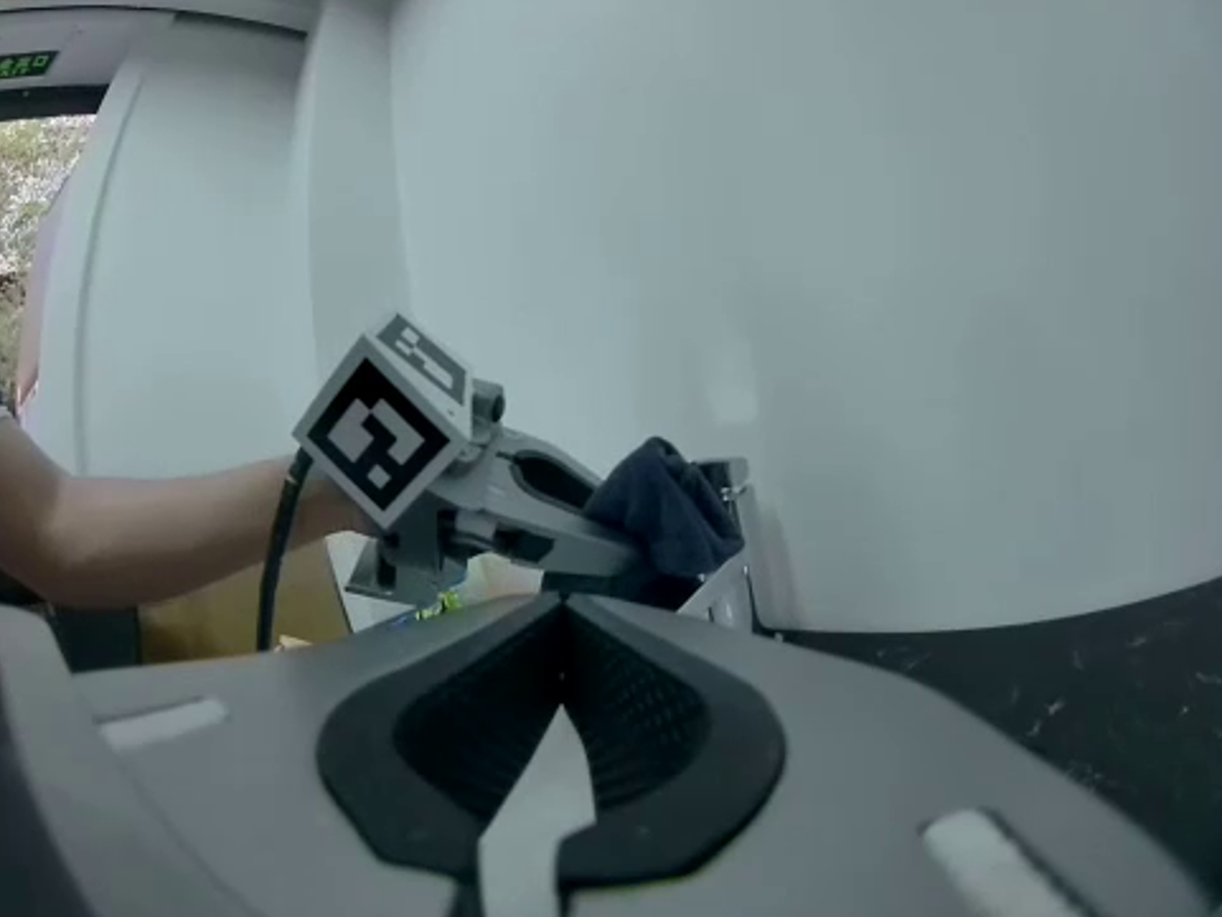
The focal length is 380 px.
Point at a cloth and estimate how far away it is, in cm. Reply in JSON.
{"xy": [651, 499], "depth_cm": 19.9}
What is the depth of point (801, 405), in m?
0.288
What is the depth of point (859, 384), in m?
0.254
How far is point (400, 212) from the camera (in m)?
0.742
